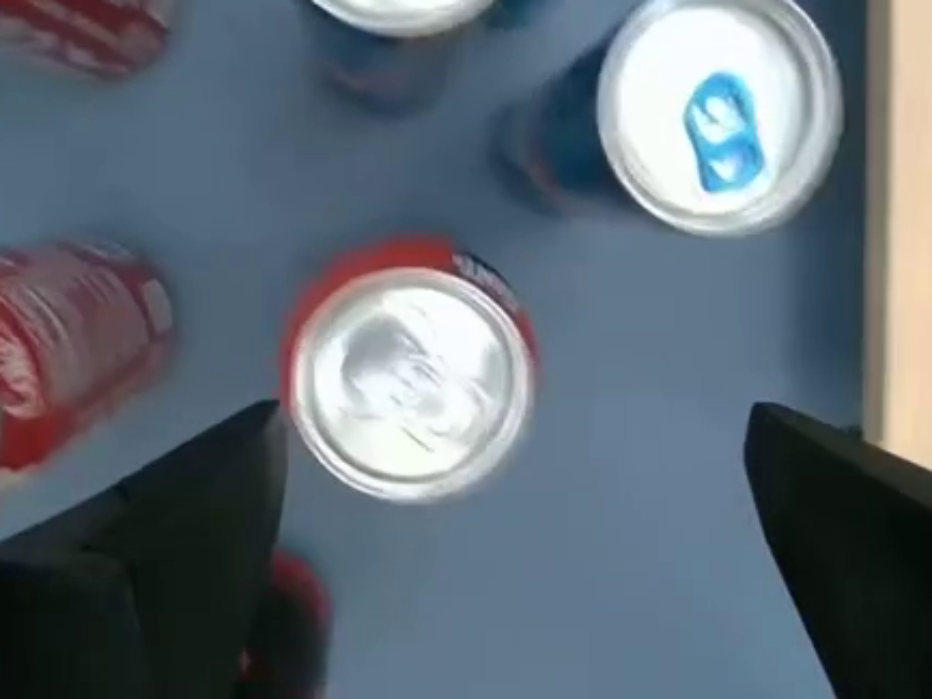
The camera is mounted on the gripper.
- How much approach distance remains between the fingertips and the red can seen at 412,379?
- 45 millimetres
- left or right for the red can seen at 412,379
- Left
